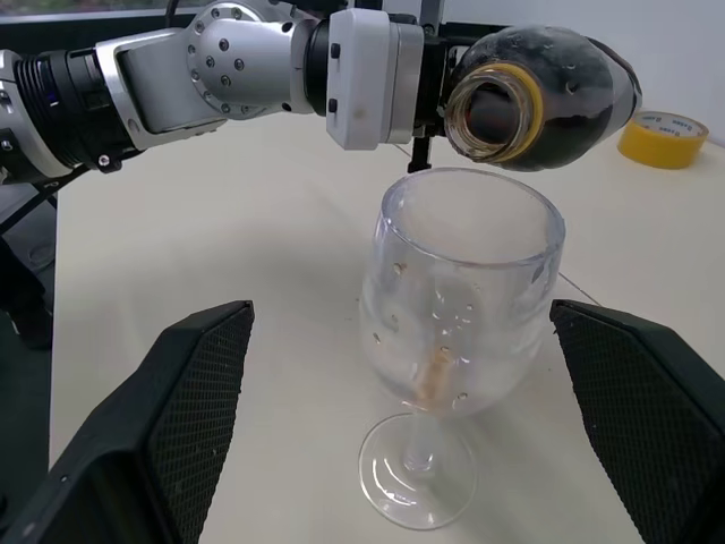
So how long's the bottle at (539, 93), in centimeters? Estimated 8.0 centimeters.
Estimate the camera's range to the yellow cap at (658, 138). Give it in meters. Roughly 0.506 meters.
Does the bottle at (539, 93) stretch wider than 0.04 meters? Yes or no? yes
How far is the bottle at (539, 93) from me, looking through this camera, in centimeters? The depth is 15.5 centimeters.
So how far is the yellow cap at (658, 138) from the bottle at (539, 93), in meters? My estimate is 0.459 meters.
